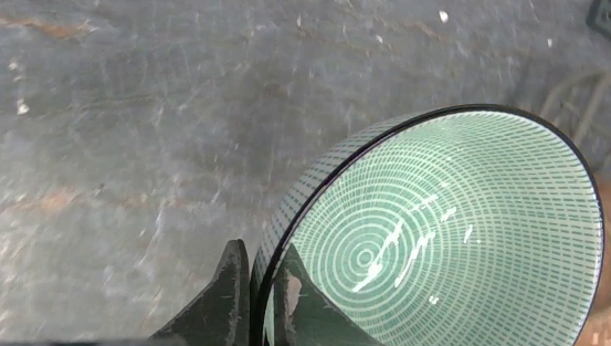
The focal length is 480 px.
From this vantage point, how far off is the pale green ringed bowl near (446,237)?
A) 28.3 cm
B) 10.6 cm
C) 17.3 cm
C) 17.3 cm
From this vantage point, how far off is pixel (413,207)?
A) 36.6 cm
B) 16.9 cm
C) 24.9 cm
B) 16.9 cm
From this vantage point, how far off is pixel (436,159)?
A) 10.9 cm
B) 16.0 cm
B) 16.0 cm
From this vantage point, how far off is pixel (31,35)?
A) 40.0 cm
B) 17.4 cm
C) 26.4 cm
C) 26.4 cm
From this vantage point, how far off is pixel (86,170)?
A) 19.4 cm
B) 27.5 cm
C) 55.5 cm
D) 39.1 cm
B) 27.5 cm
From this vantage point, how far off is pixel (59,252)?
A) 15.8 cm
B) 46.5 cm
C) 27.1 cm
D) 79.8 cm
C) 27.1 cm
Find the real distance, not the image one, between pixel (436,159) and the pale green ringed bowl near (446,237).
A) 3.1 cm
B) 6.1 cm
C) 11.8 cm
A) 3.1 cm
